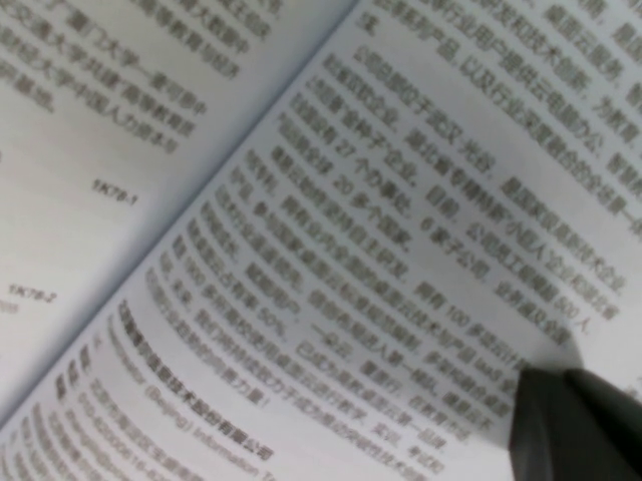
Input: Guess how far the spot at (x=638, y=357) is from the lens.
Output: The spot at (x=638, y=357) sits about 0.119 metres away.
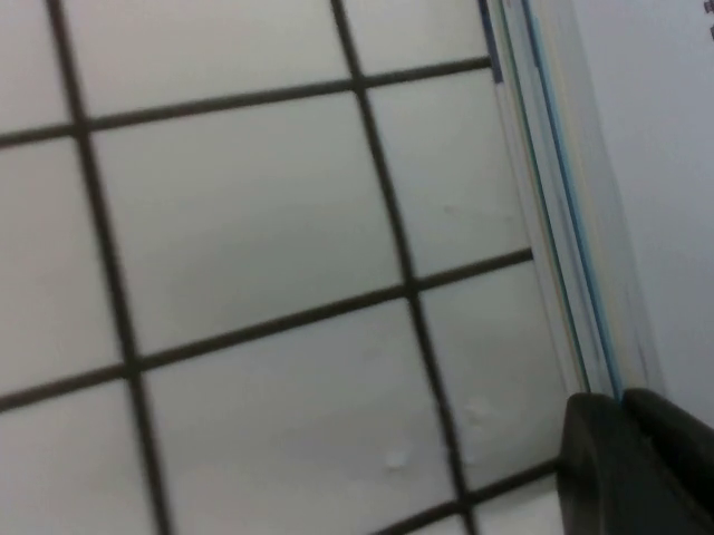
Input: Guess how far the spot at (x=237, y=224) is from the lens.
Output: The spot at (x=237, y=224) sits about 0.152 metres away.
